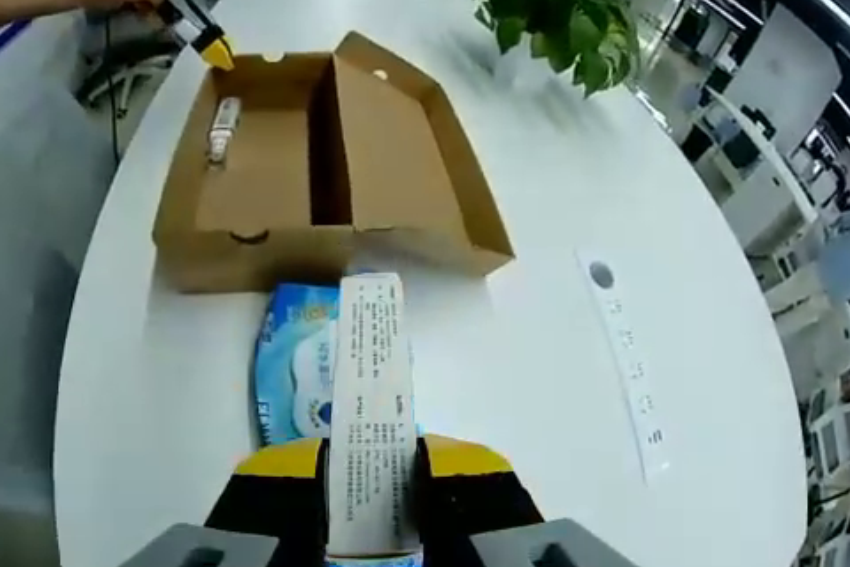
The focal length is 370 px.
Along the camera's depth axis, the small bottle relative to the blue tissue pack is farther.
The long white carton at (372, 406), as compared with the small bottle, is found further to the right in the image.
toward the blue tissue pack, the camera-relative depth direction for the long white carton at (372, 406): farther
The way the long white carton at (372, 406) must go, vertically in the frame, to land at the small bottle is up.
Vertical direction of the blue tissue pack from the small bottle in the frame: down
